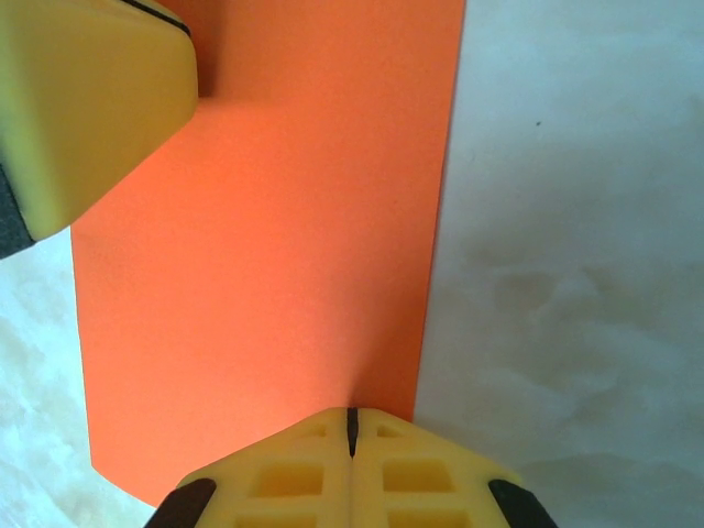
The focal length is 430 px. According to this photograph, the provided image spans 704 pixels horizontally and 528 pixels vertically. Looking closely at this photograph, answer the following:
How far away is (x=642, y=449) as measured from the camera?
0.071 m

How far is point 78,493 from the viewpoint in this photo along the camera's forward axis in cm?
15.2

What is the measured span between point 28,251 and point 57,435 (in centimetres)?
6.6

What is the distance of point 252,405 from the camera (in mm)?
104

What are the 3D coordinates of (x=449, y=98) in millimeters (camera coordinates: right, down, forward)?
(16, -28, 70)

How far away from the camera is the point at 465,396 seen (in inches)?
3.21

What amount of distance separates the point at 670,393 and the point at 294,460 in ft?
0.199

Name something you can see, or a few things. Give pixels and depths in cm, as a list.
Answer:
- sheet [275, 242]: 9.1 cm

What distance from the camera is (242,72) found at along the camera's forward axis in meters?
0.084

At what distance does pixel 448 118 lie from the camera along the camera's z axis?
2.79 inches

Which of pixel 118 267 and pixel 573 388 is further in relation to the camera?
pixel 118 267

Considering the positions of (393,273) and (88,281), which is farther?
(88,281)

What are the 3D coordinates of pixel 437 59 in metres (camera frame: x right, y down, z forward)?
(0.014, -0.034, 0.069)

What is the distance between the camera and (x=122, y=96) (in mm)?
66

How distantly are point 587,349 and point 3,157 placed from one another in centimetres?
8.9

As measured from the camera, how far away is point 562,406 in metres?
0.075

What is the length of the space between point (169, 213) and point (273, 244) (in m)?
0.029
